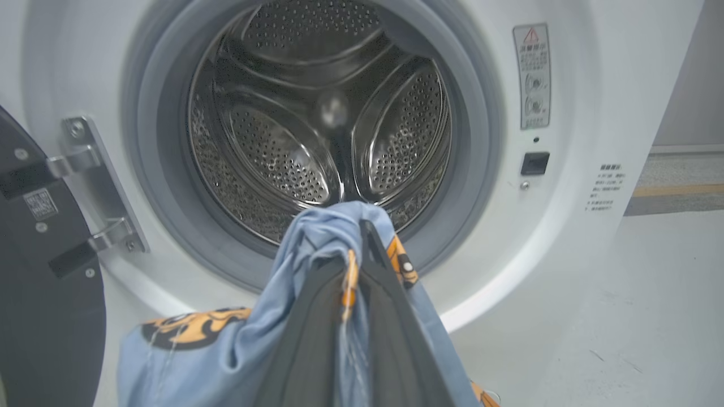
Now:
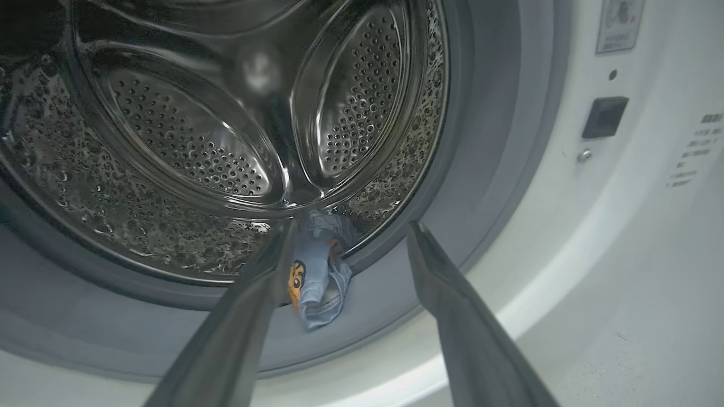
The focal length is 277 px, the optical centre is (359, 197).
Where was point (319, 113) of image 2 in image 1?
[373, 142]
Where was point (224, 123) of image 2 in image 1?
[302, 146]
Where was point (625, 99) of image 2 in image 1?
[548, 153]
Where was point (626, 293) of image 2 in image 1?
[581, 291]
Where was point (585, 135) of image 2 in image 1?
[523, 173]
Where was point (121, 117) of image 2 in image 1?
[234, 137]
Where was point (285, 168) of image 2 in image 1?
[342, 183]
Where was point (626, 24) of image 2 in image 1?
[539, 113]
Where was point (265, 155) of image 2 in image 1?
[328, 171]
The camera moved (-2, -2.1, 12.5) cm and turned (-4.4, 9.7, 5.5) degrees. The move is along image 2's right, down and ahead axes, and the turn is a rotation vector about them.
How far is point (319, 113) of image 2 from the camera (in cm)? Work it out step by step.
Match in image 1: (373, 142)
Lens distortion: small
With the camera's turn undone = (373, 142) rotated by (4.4, -9.7, -5.5) degrees = (319, 120)
Shift in y = 120 - 113 = 7 px, too small to triangulate
Estimated depth ≈ 45.5 cm
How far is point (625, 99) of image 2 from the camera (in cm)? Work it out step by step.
Match in image 1: (548, 153)
Lens distortion: too large to triangulate
Estimated depth ≈ 13.9 cm
